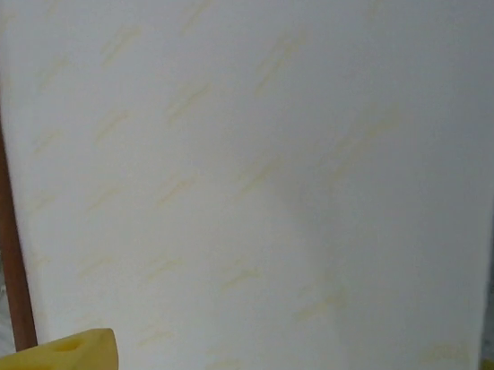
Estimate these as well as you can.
fingertip-to-cream-white sheet at 254,182 lateral offset (centimetres) ... 1.5 right
jaw tips to the cream-white sheet at 254,182 forward along the tool axis (centimetres) ... 9.0
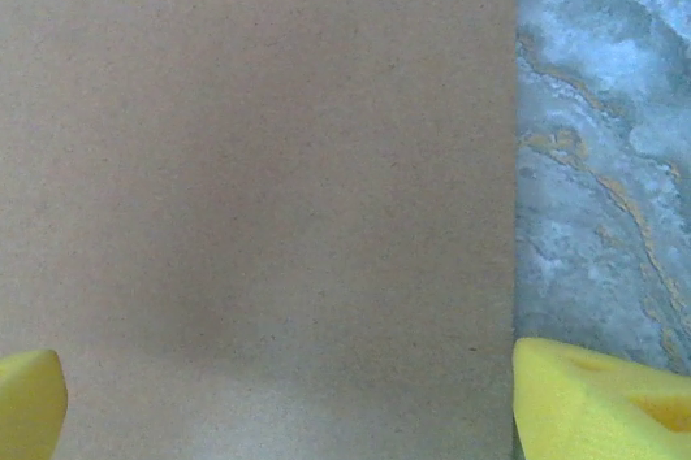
fingertip-to-plain brown cardboard backing board at 190,109 lateral offset (centimetres) ... 2.3 left
jaw tips to the plain brown cardboard backing board at 190,109 forward along the tool axis (centimetres) ... 5.4
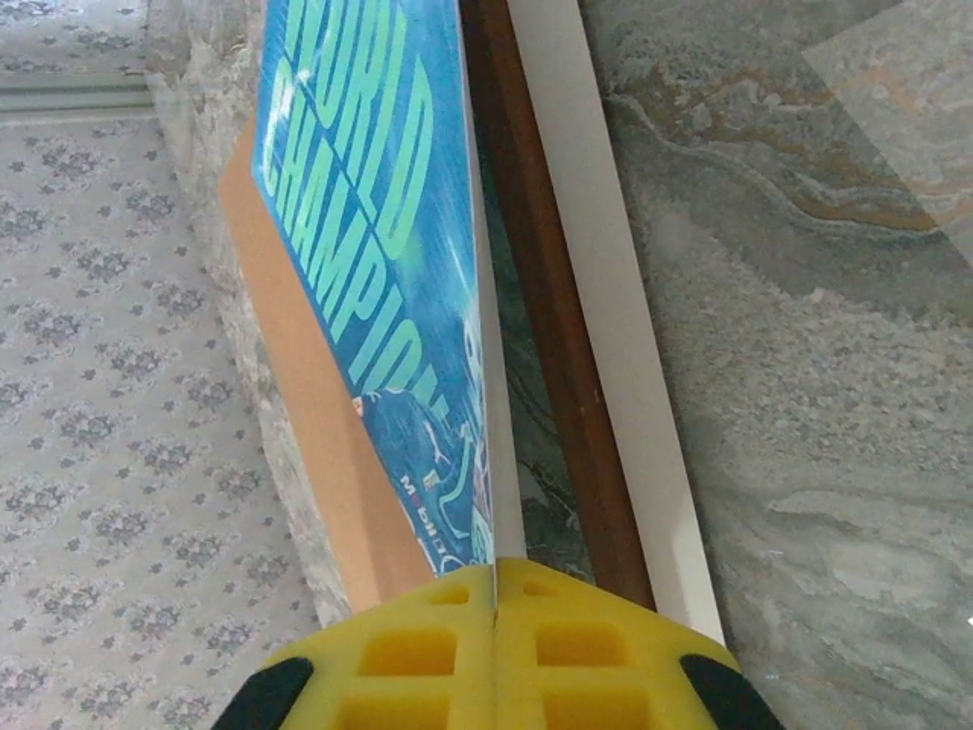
fingertip-to-plain brown cardboard backing board at 383,563 lateral offset (centimetres) ... 7.7 left
jaw tips to the plain brown cardboard backing board at 383,563 forward along the tool axis (centimetres) ... 26.1
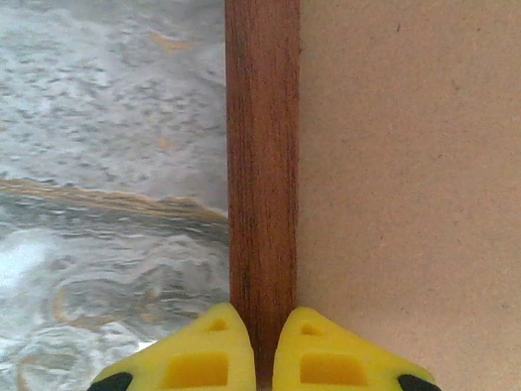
fingertip-to-plain brown cardboard backing board at 436,185 lateral offset (centimetres) ... 4.3 right
jaw tips to the plain brown cardboard backing board at 436,185 forward along the tool axis (centimetres) ... 1.9
